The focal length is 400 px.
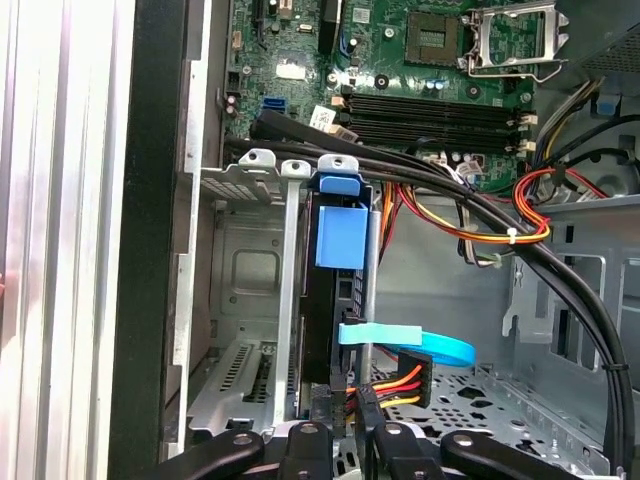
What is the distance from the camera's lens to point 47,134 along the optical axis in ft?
1.019

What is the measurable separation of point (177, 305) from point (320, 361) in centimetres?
6.5

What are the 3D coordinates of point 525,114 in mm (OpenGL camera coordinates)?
(159, 101, -303)

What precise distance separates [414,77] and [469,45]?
0.053 meters

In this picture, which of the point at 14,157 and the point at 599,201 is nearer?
the point at 599,201

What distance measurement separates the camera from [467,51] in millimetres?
314

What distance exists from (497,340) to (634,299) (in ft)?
0.423

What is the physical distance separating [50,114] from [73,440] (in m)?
0.263

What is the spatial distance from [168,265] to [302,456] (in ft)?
0.285

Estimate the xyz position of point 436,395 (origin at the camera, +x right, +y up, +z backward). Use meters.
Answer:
(0.082, -0.106, -0.278)

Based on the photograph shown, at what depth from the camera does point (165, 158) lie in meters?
0.148

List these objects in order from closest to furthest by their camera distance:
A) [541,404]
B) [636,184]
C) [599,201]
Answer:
[599,201] → [541,404] → [636,184]

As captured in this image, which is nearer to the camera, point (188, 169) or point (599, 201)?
point (188, 169)

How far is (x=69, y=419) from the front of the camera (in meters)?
0.316

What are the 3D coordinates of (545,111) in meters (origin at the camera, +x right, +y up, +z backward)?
(0.189, 0.111, -0.328)

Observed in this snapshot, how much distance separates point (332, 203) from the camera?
0.564ft

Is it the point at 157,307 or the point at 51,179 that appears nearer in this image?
the point at 157,307

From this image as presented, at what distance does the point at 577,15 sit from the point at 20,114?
1.404ft

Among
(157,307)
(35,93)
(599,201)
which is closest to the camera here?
(157,307)

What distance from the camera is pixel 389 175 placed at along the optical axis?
0.800ft

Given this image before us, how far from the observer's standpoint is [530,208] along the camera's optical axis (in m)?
0.300

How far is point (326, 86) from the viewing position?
307 millimetres

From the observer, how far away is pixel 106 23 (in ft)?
1.022
